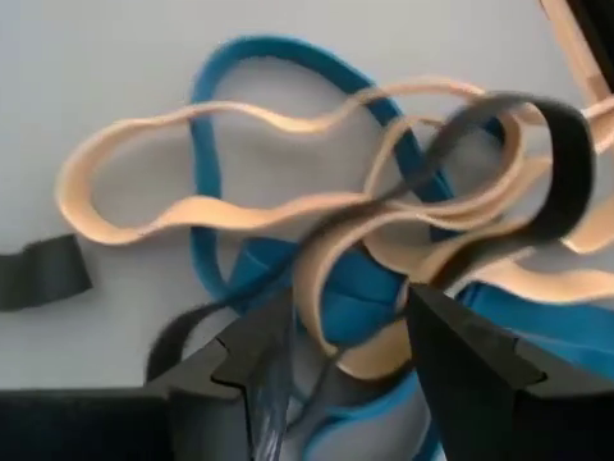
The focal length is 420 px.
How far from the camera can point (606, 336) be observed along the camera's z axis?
0.460 ft

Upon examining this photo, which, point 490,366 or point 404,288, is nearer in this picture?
point 490,366

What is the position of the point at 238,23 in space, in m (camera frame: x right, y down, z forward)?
(-0.029, -0.088, 0.177)

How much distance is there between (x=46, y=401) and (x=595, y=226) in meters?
0.180

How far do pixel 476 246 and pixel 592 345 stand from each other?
5.3cm

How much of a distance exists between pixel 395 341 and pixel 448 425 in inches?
2.41

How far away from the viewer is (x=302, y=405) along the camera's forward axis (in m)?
0.143

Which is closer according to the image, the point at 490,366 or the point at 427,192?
the point at 490,366

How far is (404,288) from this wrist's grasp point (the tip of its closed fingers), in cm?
4.0

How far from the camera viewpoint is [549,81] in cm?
17.2

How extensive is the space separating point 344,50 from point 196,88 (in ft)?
0.211

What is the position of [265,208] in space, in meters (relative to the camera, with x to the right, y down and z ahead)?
(-0.015, -0.008, 0.156)

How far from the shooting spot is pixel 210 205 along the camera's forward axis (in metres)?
0.145

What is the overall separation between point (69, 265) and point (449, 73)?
16.0 centimetres

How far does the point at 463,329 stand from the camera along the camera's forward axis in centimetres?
7.7

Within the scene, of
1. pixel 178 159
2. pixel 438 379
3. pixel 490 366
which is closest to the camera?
pixel 490 366

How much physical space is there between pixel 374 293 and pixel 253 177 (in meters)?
0.062

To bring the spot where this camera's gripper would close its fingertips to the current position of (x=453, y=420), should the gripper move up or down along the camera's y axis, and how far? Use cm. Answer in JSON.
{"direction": "down", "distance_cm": 1.8}

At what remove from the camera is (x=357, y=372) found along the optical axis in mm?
141

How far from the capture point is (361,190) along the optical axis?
0.519ft

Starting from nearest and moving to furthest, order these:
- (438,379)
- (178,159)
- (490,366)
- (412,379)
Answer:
(490,366)
(438,379)
(412,379)
(178,159)

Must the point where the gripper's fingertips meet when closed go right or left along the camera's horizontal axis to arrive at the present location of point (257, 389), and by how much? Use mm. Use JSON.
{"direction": "left", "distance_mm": 20}

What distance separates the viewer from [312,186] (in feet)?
0.523

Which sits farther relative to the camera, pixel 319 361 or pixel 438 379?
pixel 319 361

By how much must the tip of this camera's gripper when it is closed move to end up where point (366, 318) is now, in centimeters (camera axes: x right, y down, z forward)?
(0.8, 1.1, 3.4)

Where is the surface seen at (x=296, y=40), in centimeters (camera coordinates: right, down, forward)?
(-0.4, -7.4, 16.2)

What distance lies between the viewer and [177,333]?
0.151 metres
